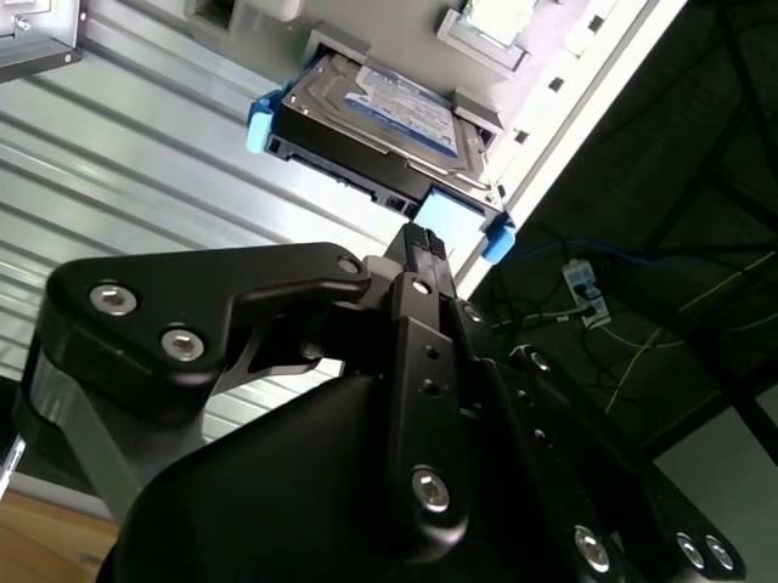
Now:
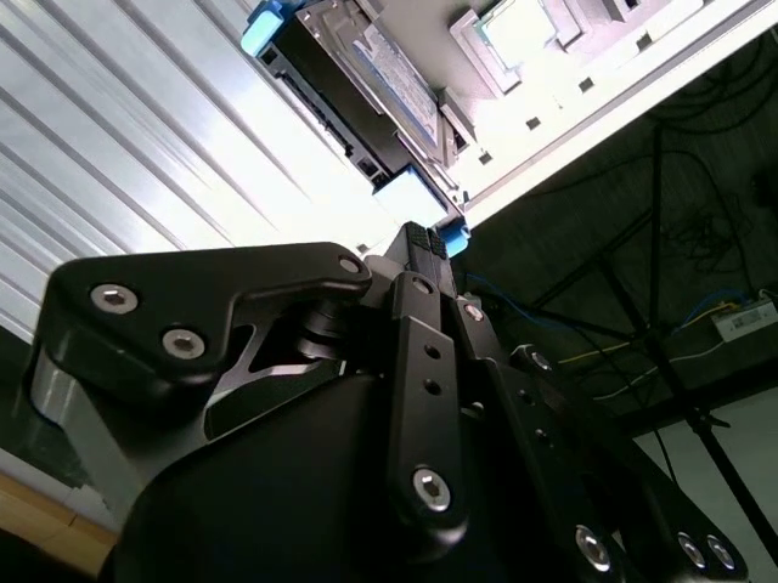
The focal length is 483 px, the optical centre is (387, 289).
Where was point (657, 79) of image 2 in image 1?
out of view
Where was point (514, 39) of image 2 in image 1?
[502, 16]
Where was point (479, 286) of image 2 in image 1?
[583, 248]
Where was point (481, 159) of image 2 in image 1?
[518, 139]
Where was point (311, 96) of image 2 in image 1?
[322, 163]
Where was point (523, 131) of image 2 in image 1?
[549, 96]
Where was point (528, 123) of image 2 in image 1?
[550, 86]
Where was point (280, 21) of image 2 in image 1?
[270, 115]
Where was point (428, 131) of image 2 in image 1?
[444, 144]
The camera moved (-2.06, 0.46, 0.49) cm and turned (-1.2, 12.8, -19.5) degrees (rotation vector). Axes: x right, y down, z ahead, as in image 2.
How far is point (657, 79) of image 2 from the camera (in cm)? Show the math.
In image 1: out of view, so can't triangulate
Estimated depth ≈ 30.8 cm
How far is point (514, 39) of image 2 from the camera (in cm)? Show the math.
In image 1: (502, 16)
Lens distortion: small
With the camera's turn undone = (502, 16) rotated by (1.2, -12.8, 19.5) degrees = (477, 50)
Parallax in x = 477 - 514 = -37 px
Pixels from centre = 477 - 387 = 90 px
Depth = (focal length * move right - pixels from centre * move ahead) / parallax = (483 * (-2.06) - 90 * 0.49) / (-37) = (-994.98 - 44.1) / (-37) = -1039.08 / (-37) = 28.1 cm
